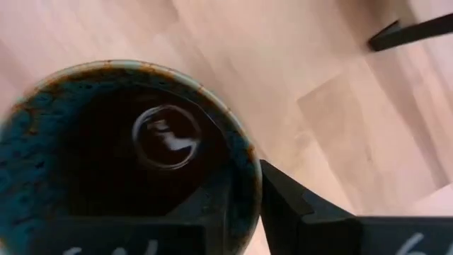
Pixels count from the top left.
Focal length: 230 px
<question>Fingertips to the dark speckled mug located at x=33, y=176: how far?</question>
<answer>I estimate 9.2 cm.</answer>
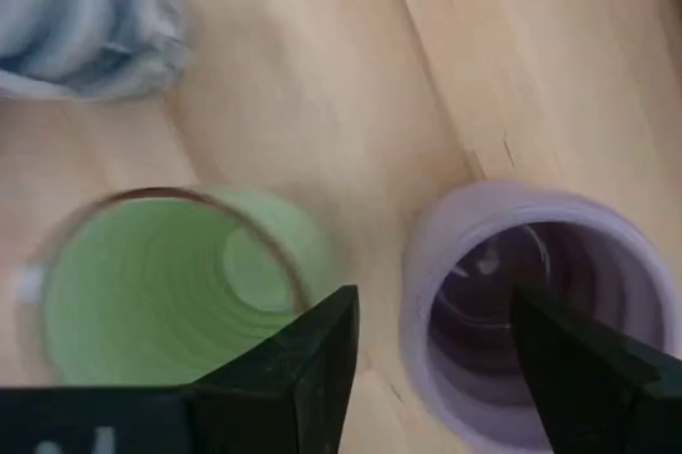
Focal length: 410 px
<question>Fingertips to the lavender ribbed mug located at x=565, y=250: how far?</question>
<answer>I estimate 9.8 cm.</answer>
